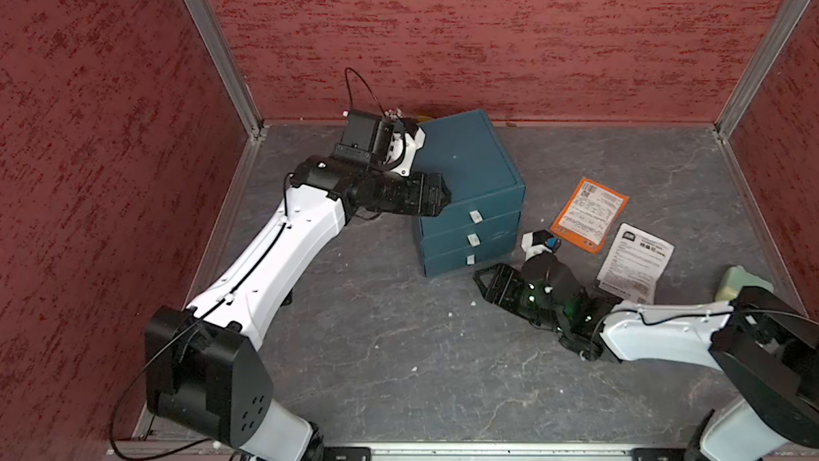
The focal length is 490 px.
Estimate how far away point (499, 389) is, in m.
0.841
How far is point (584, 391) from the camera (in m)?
0.839
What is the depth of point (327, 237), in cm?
55.7
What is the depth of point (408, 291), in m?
0.952
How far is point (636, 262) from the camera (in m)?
0.988
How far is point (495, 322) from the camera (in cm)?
90.9
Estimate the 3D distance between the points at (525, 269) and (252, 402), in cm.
39.0
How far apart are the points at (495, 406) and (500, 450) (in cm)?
6.4
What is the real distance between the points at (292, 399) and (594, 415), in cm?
50.3
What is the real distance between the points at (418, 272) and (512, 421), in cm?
31.8
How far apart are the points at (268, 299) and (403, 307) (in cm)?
48.4
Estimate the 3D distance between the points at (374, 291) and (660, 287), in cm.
55.6
